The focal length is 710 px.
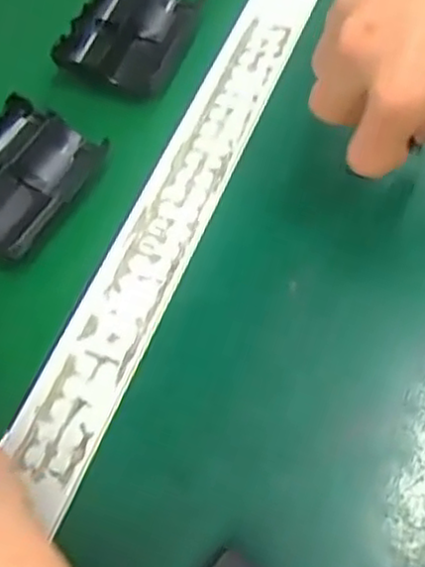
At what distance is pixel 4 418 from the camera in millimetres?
356

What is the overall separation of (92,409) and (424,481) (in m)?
0.147

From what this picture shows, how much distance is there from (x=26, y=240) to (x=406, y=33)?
0.216m

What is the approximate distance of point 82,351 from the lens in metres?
0.346

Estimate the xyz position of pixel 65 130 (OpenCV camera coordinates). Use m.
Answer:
(-0.079, -0.084, 0.387)

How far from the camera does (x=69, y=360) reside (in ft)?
1.133

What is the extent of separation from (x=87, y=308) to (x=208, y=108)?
0.431 ft

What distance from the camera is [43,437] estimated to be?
0.331 metres

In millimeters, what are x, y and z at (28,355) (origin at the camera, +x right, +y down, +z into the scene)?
(-91, 34, 372)

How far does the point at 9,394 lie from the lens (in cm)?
36.1

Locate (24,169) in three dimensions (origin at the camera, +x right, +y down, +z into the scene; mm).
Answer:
(-99, -62, 383)

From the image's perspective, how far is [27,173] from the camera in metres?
0.383

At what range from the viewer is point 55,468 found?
1.068ft

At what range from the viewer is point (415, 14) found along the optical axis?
9.21 inches

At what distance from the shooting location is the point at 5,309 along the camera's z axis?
1.230ft

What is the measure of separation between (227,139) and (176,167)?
0.104ft
